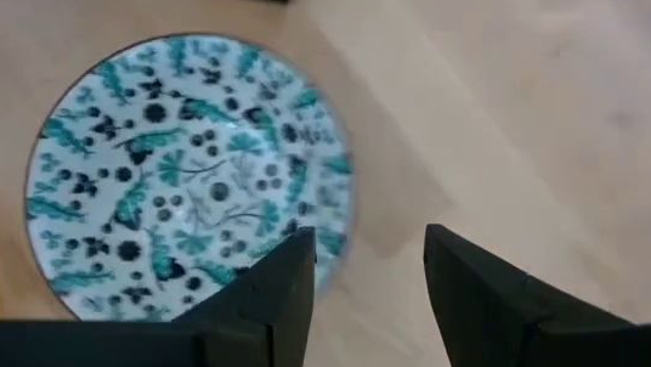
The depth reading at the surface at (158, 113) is 17.9 centimeters.
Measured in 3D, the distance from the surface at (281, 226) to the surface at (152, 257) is 5.9 centimeters.
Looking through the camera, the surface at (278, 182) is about 18.7 centimeters away.
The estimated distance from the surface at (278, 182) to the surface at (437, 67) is 10.6 centimeters.
